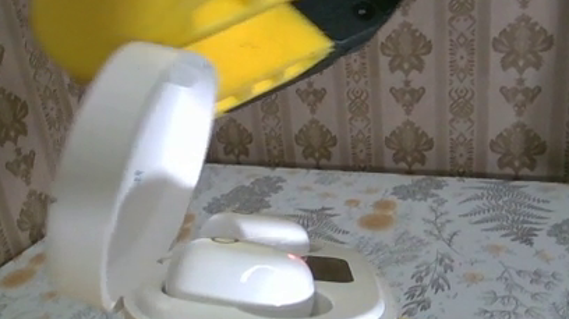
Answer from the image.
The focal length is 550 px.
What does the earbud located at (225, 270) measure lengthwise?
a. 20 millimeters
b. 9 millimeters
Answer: a.
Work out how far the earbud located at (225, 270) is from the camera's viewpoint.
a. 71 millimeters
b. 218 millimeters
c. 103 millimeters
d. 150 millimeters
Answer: a.
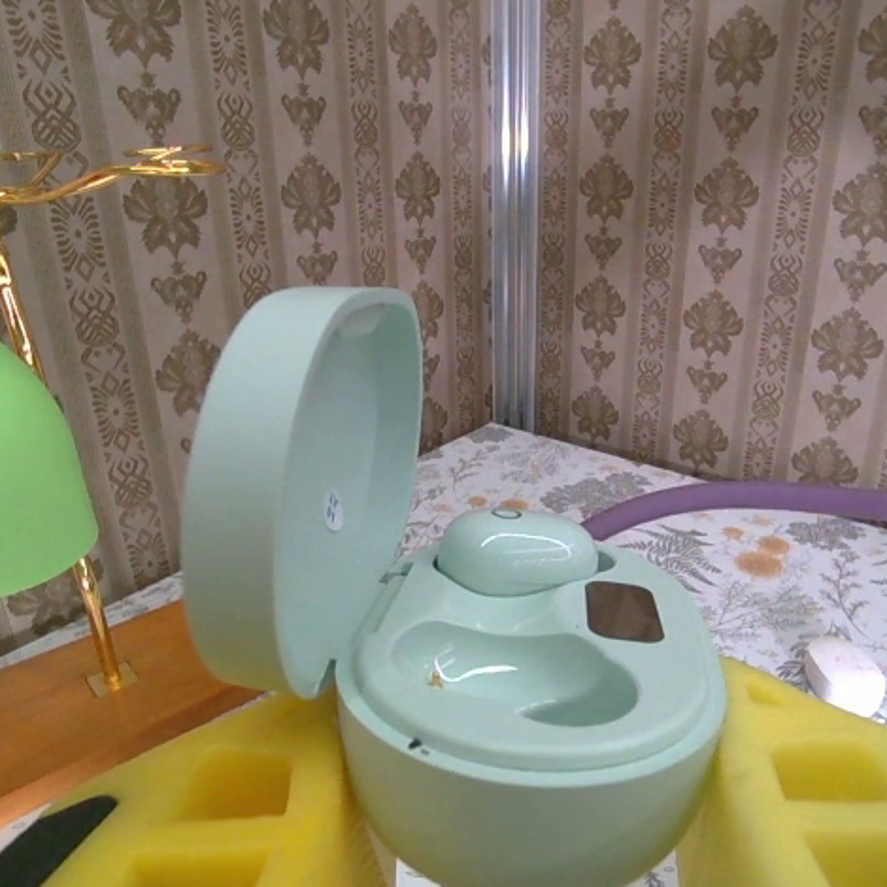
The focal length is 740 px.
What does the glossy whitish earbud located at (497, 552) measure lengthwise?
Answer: 20 millimeters
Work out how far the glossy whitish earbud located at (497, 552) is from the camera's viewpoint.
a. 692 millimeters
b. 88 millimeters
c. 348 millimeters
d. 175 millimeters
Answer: b.
